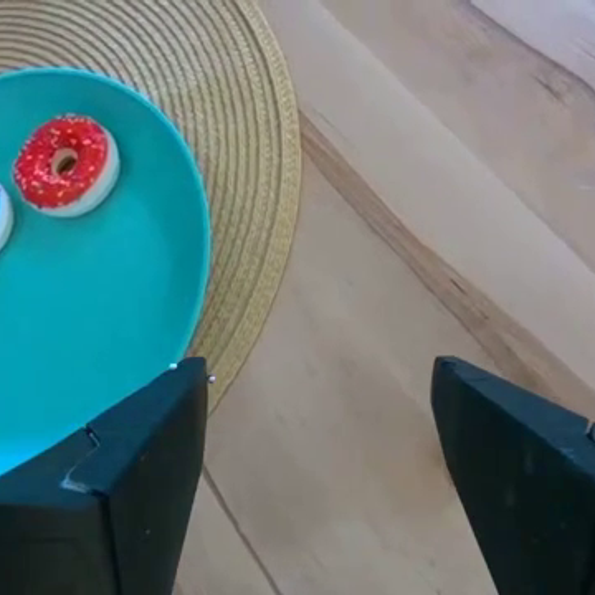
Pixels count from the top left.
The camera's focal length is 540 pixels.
| distance camera to the red donut | 25 cm |
| width (the red donut) | 5 cm |
